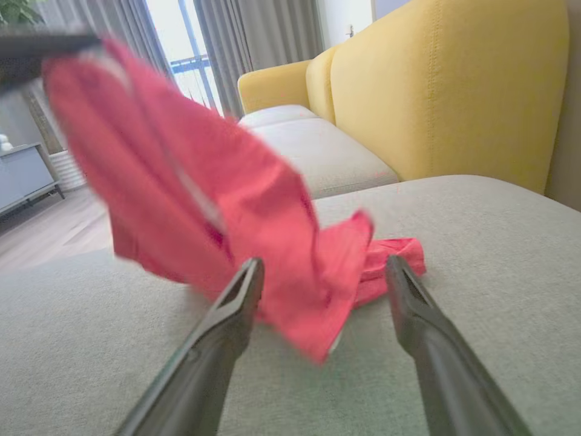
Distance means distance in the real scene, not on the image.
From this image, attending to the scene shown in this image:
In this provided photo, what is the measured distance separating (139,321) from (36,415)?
0.308 feet

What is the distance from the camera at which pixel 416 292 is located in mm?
84

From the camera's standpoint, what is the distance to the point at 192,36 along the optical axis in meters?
3.493

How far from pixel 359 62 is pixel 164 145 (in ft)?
3.003

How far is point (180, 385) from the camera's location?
0.063m

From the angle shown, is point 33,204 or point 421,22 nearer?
point 421,22

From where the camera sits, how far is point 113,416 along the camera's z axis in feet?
0.659

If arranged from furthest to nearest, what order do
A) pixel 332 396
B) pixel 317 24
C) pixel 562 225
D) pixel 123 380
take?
pixel 317 24, pixel 562 225, pixel 123 380, pixel 332 396

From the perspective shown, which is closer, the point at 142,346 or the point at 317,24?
the point at 142,346

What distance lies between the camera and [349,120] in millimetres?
1225

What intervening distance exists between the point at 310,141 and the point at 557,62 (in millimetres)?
647

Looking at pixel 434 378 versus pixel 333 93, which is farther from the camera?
pixel 333 93

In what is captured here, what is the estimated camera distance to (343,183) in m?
0.654

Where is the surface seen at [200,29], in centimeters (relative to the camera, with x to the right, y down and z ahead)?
(-95.8, -200.6, 341.3)

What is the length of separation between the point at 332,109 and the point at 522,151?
121.2 centimetres

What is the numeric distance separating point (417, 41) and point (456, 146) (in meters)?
0.210

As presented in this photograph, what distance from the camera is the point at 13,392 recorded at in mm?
238

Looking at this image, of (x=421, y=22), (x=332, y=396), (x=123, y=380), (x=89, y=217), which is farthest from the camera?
(x=89, y=217)

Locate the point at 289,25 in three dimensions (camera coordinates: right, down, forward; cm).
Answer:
(-0.2, -205.1, 332.6)

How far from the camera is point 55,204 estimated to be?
269.9 centimetres

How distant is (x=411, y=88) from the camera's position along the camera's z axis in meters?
0.594

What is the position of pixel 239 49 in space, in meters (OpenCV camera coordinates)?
(-0.535, -1.806, 3.405)

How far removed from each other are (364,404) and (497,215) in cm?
27.7
